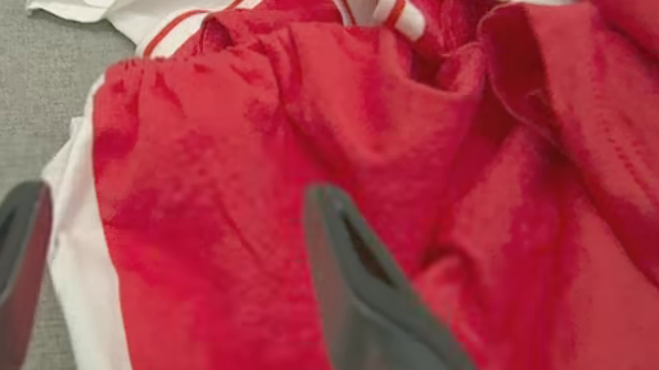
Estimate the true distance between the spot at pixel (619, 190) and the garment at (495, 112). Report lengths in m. About 0.039 metres.
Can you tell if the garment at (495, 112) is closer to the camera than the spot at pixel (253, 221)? No
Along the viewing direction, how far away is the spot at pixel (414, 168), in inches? That's 7.0 inches.
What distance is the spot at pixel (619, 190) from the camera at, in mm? Roughly 179 millimetres.
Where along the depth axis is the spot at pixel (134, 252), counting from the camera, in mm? Estimated at 173 millimetres.
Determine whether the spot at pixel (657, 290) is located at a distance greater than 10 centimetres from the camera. Yes
